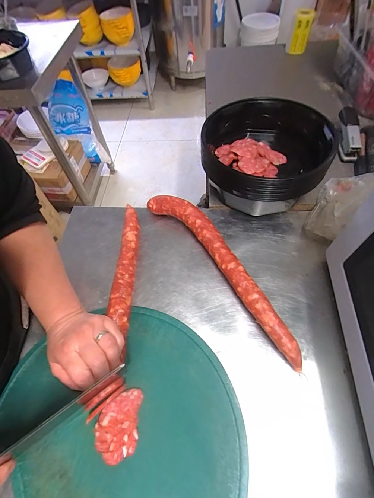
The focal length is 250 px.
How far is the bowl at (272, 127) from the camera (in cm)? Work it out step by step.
Endpoints: (200, 149), (338, 149)
Actual size ~ 25.5 cm
Size in pixels = 338 - 200 = 138 px
Distance from the camera = focal length * actual size / size in pixels = 250 * 25.5 / 138 = 46.2 cm
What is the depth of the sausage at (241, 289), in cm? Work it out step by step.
Endpoints: (154, 197), (302, 361)
Actual size ~ 36.5 cm
Size in pixels = sqrt((302 - 154)**2 + (361 - 197)**2) = 221 px
Distance from the camera = focal length * actual size / size in pixels = 250 * 36.5 / 221 = 41.3 cm
